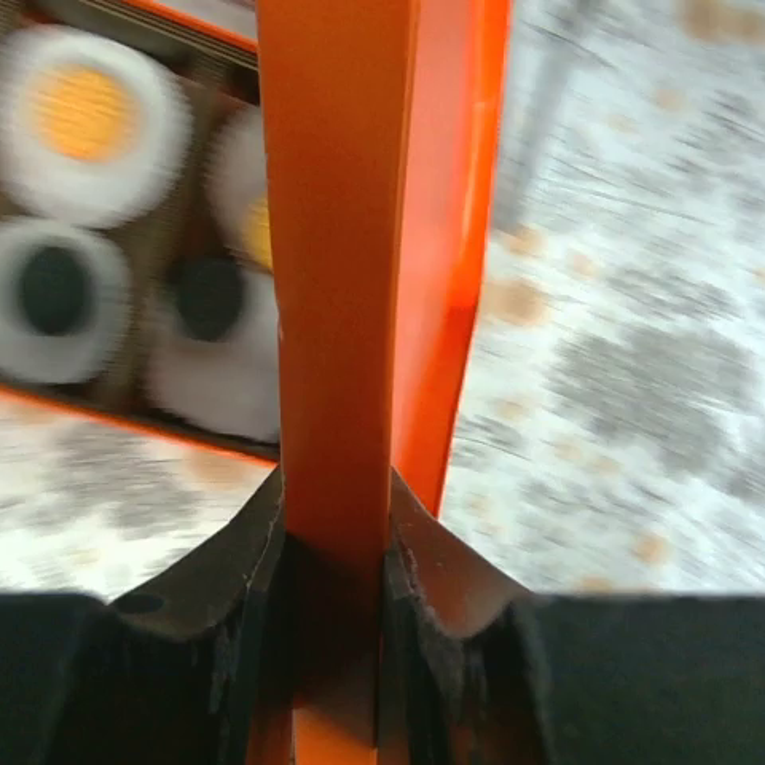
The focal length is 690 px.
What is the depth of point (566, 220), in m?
0.443
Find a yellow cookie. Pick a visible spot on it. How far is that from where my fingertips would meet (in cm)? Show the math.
Where the fingertips would meet: pixel (334, 475), depth ~ 14.9 cm
Yellow cookie: pixel (85, 104), depth ~ 35.9 cm
Ahead = object depth - fingertip depth = 35.9 - 14.9 = 21.0 cm
Right of the fingertips ~ -13.2 cm
Down from the fingertips ~ -16.8 cm
Total distance = sqrt(ahead**2 + right**2 + down**2) = sqrt(21.0**2 + (-13.2)**2 + (-16.8)**2) = 30.0 cm
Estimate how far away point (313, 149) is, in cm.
7.5
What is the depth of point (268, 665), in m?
0.085
